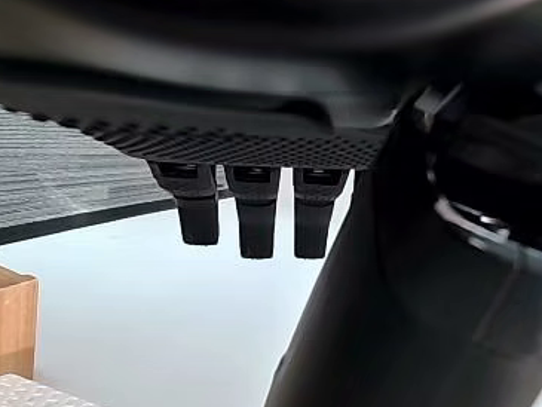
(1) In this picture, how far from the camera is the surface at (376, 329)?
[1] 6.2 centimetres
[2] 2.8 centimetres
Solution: 1
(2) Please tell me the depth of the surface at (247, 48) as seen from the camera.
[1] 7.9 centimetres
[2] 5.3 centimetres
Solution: 2
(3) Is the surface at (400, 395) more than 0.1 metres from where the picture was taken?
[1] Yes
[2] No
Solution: 2
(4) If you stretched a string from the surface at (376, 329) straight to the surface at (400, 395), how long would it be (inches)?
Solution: 0.4 inches.
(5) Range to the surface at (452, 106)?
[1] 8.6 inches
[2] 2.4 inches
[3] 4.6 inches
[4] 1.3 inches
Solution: 2
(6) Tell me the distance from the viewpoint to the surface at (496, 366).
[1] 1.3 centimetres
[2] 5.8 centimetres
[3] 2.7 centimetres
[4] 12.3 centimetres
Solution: 2
